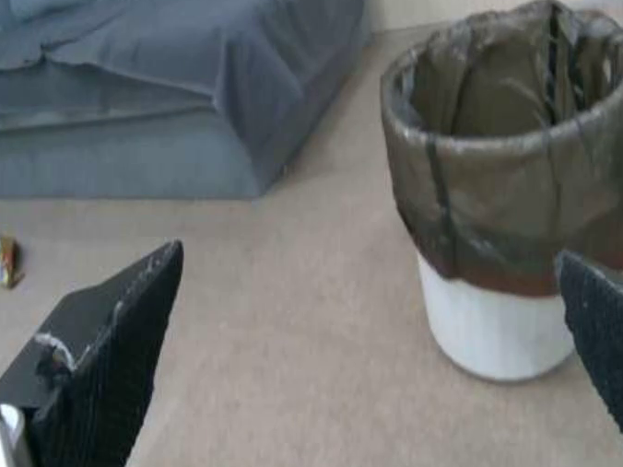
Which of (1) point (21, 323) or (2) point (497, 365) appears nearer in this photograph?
(2) point (497, 365)

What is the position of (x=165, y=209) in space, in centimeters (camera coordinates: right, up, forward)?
(-35.3, 4.2, 111.2)

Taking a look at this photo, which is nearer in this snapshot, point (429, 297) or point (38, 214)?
point (429, 297)

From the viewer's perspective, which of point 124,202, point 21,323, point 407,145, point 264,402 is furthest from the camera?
point 124,202

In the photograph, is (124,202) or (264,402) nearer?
(264,402)

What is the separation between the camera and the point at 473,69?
0.599 meters

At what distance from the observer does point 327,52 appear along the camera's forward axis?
1172mm

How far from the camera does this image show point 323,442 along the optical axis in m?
0.552

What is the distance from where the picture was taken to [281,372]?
0.648 m

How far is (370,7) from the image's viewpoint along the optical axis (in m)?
1.538

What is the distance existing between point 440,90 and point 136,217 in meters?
0.803

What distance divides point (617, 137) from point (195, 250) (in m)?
0.752

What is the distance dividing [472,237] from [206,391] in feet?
1.365

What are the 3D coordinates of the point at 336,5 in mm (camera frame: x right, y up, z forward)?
(67, 442, 1205)

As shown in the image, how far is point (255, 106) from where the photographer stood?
898 millimetres

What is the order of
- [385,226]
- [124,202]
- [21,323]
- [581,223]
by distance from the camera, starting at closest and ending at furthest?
1. [581,223]
2. [385,226]
3. [21,323]
4. [124,202]

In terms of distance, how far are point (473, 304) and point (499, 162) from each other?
0.146m

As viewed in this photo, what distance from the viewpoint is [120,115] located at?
1.037 meters

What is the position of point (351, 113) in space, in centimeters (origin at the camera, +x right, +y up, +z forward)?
(10.5, 23.1, 119.8)

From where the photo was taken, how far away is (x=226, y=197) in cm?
105.7

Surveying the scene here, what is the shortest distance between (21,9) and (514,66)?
1.654m

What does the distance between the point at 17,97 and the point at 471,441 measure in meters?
1.189

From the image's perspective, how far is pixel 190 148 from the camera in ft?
3.354
